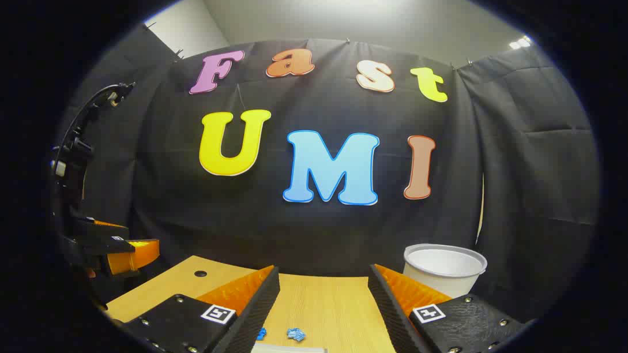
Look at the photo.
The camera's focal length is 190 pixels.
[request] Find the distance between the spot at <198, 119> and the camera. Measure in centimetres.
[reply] Approximately 58.3 centimetres.
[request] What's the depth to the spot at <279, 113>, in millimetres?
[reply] Approximately 568 millimetres.
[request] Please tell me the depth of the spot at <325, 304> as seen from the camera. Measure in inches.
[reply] Approximately 14.8 inches.
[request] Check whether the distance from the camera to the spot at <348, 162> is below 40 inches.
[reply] Yes.
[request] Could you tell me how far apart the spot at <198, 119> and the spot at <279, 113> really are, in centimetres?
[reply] Approximately 31.5 centimetres.
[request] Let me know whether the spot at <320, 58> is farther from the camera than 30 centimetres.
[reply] Yes.
